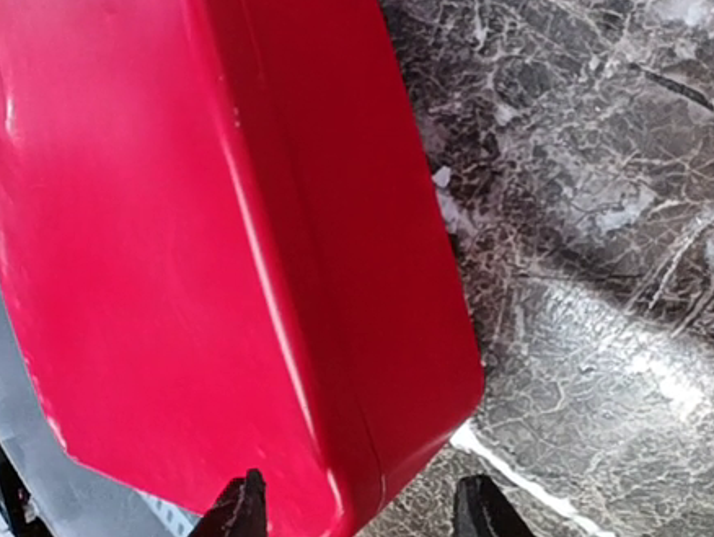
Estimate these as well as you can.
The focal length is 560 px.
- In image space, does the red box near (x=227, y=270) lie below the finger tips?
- No.
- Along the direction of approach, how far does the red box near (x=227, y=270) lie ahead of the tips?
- 3.0 cm.
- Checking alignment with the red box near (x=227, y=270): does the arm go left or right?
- Left.
